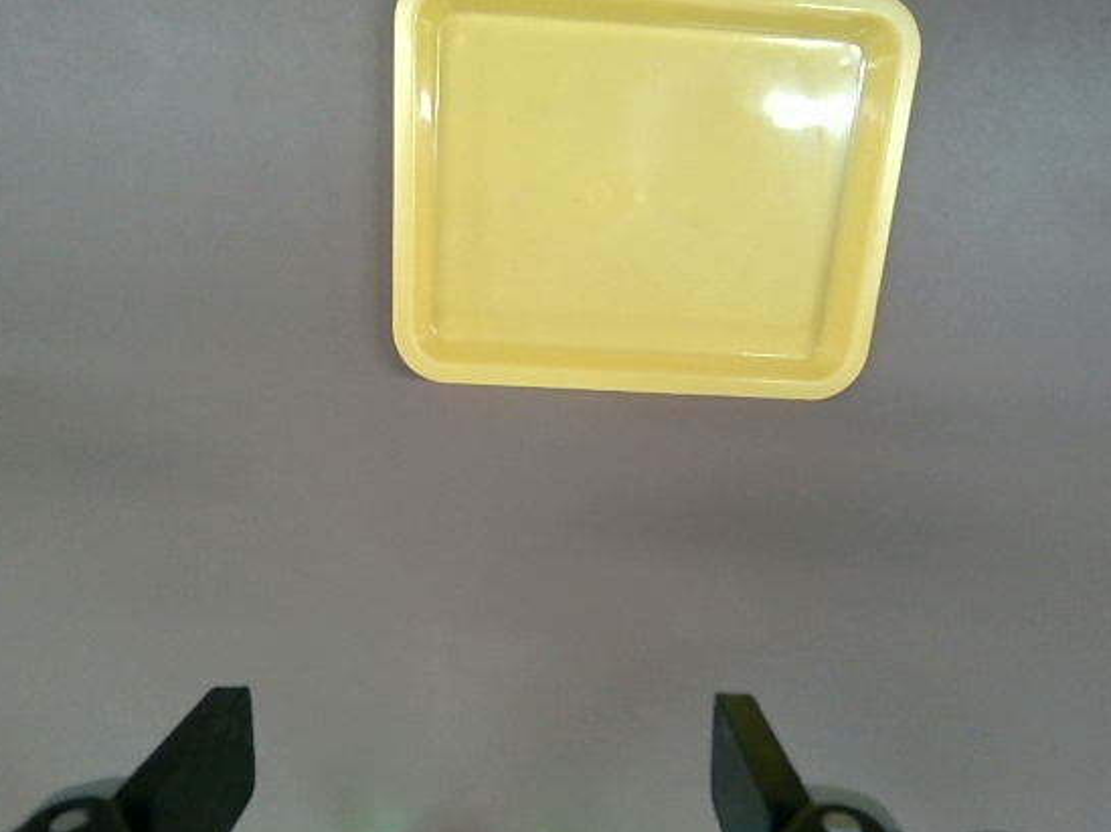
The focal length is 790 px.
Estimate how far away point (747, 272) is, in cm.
56.0
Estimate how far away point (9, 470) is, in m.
0.58
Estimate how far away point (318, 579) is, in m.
0.62
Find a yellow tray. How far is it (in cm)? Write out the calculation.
Location: (650, 160)
Edge pixels: (395, 167), (892, 200)
Size in the image = √((892 − 395)² + (200 − 167)²) = 498 px
Physical size ≈ 33.3 cm
Distance from the camera = focal length × physical size ÷ size in the image = 790 × 33.3 ÷ 498 = 52.8 cm
